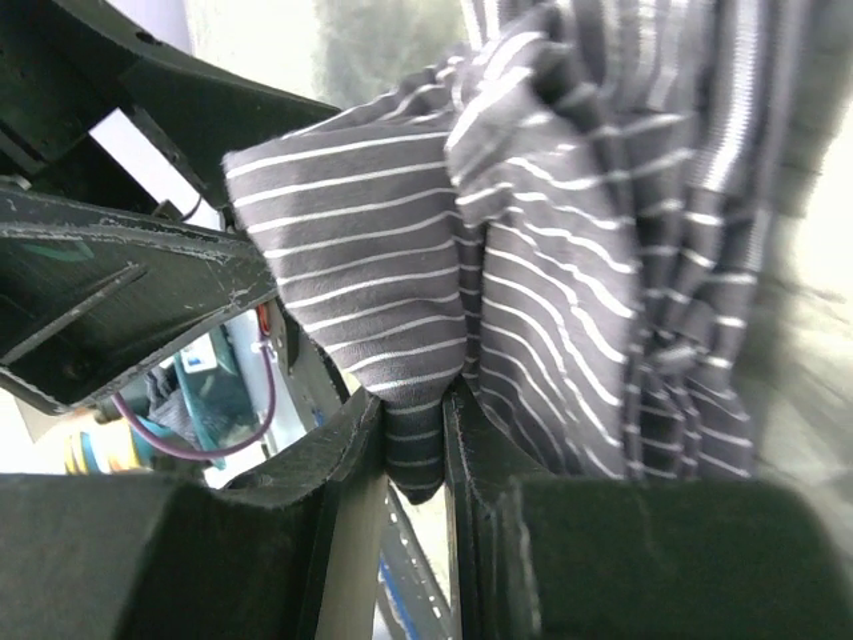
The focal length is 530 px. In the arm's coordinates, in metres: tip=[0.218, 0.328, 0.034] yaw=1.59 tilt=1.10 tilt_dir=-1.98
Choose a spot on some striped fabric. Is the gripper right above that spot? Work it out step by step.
Striped fabric: pixel (535, 223)
Spot straight below the gripper: (490, 359)
Gap right in the image ≈ 0.030 m
Gap up in the image ≈ 0.053 m
Image right, in the arm's axes = (cos(yaw), sin(yaw)) = (cos(1.59), sin(1.59)) = (-0.019, 1.000)
Image up, in the arm's axes = (-sin(yaw), cos(yaw)) = (-1.000, -0.019)
Move = gap right × image right + gap up × image up = 0.030 × (-0.019, 1.000) + 0.053 × (-1.000, -0.019) = (-0.054, 0.029) m
New position = tip + move = (0.218, 0.328) + (-0.054, 0.029) = (0.164, 0.357) m
Length of the move = √((-0.054)² + 0.029²) = 0.061 m
Lined up (within 0.02 m)? 0.061 ≥ 0.02, so no
